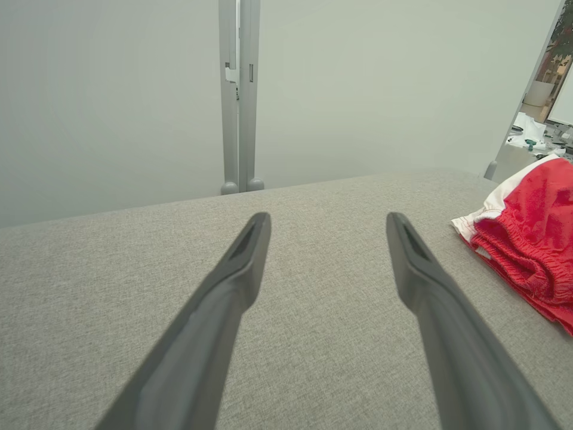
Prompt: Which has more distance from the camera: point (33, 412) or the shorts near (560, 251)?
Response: The shorts near (560, 251).

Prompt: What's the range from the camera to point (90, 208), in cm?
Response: 61.9 cm.

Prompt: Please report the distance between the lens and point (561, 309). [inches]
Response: 9.6 in.

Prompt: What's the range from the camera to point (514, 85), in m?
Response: 0.953 m.

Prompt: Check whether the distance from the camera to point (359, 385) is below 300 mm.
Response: Yes.

